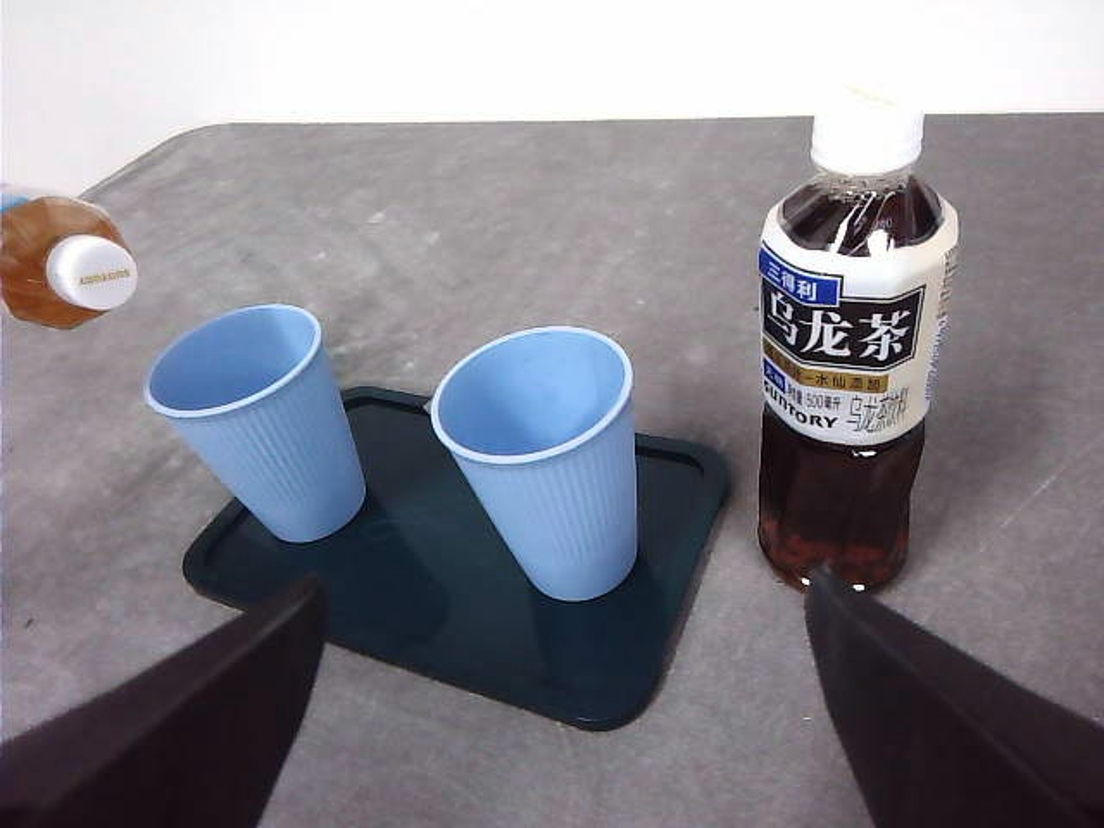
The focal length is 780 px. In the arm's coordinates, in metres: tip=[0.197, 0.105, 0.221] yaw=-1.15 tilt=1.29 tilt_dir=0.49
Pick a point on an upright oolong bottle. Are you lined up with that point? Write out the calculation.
Upright oolong bottle: at (854, 347)
Spot straight below the gripper: below the image
Gap right in the image ≈ 0.078 m
Gap up in the image ≈ 0.123 m
Image right, in the arm's axes = (cos(yaw), sin(yaw)) = (cos(-1.15), sin(-1.15)) = (0.408, -0.913)
Image up, in the arm's axes = (-sin(yaw), cos(yaw)) = (0.913, 0.408)
Move = gap right × image right + gap up × image up = 0.078 × (0.408, -0.913) + 0.123 × (0.913, 0.408) = (0.144, -0.021) m
New position = tip + move = (0.197, 0.105) + (0.144, -0.021) = (0.341, 0.084) m
Distance to move = √(0.144² + (-0.021)²) = 0.146 m
Lined up (within 0.02 m)? 0.146 ≥ 0.02, so no
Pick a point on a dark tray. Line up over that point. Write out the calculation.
Dark tray: at (671, 568)
Spot straight below the gripper: below the image
Gap right in the image ≈ 0.006 m
Gap up in the image ≈ 0.160 m
Image right, in the arm's axes = (cos(yaw), sin(yaw)) = (cos(-1.15), sin(-1.15)) = (0.408, -0.913)
Image up, in the arm's axes = (-sin(yaw), cos(yaw)) = (0.913, 0.408)
Move = gap right × image right + gap up × image up = 0.006 × (0.408, -0.913) + 0.160 × (0.913, 0.408) = (0.149, 0.060) m
New position = tip + move = (0.197, 0.105) + (0.149, 0.060) = (0.346, 0.165) m
Distance to move = √(0.149² + 0.060²) = 0.161 m
Lined up already (within 0.02 m)? 0.161 ≥ 0.02, so no
